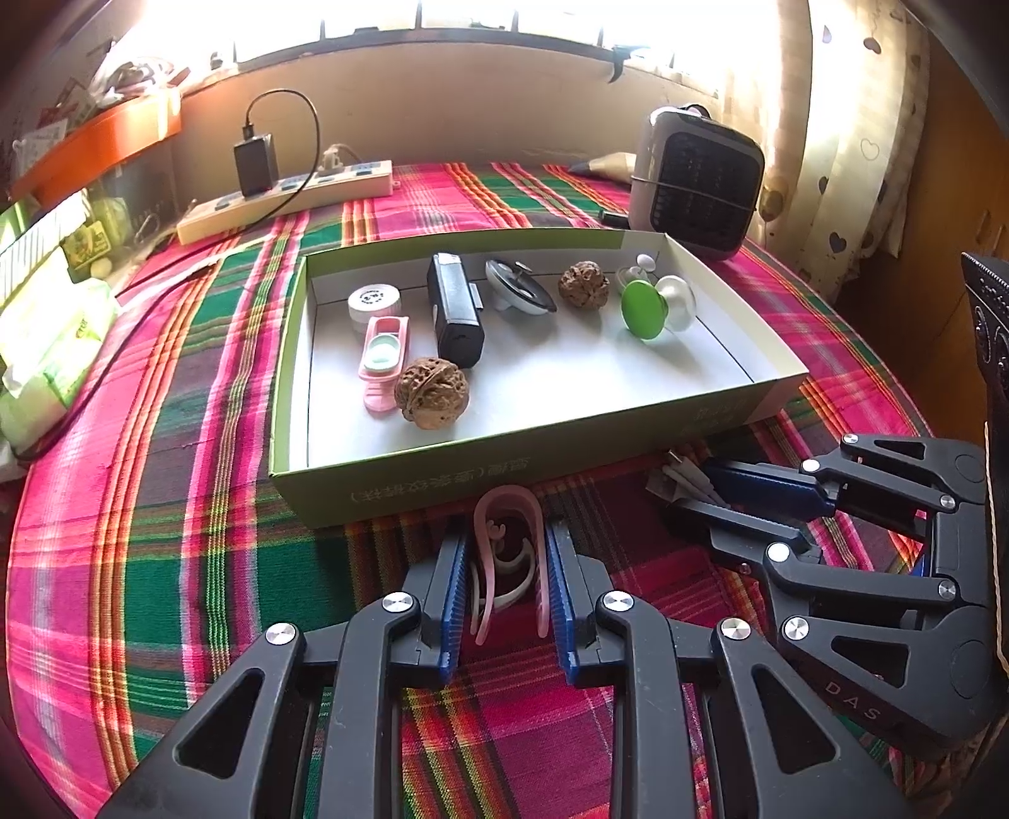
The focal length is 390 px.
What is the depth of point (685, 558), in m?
0.130
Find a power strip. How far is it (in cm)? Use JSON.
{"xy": [366, 180], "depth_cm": 31.6}
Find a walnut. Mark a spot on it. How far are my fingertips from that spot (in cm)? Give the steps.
Where the fingertips would meet: pixel (503, 529), depth ≈ 13.1 cm
Walnut: pixel (432, 390), depth ≈ 13.9 cm
Forward = object depth − fingertip depth = 13.9 − 13.1 = 0.8 cm
Right of the fingertips ≈ -2.6 cm
Down from the fingertips ≈ -4.8 cm
Total distance = √(forward² + right² + down²) = √(0.8² + (-2.6)² + (-4.8)²) = 5.5 cm
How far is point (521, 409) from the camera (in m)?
0.166
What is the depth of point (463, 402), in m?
0.147
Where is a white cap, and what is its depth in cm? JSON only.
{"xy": [373, 300], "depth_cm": 17.7}
